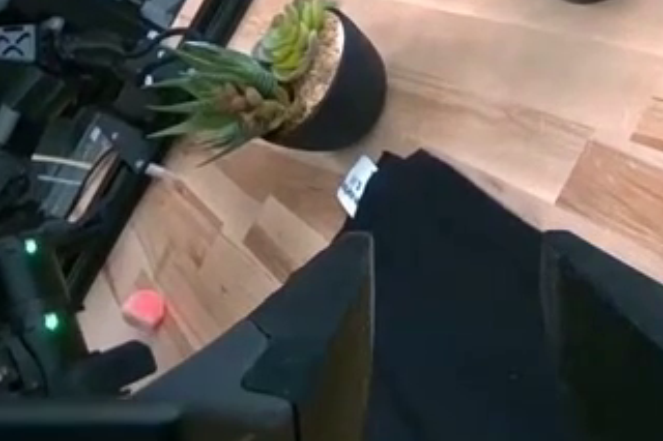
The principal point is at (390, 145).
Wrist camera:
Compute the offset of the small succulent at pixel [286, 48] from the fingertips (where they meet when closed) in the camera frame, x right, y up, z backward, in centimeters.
-8.7, 8.2, -33.9
